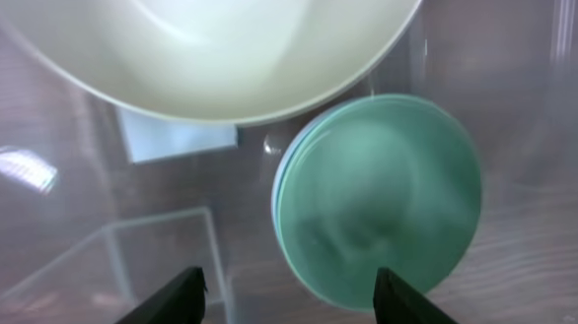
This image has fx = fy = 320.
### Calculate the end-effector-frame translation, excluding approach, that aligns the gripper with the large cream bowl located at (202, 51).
left by 0.05 m, up by 0.05 m

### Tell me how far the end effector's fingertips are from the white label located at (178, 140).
0.15 m

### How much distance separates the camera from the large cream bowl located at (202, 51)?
0.19 m

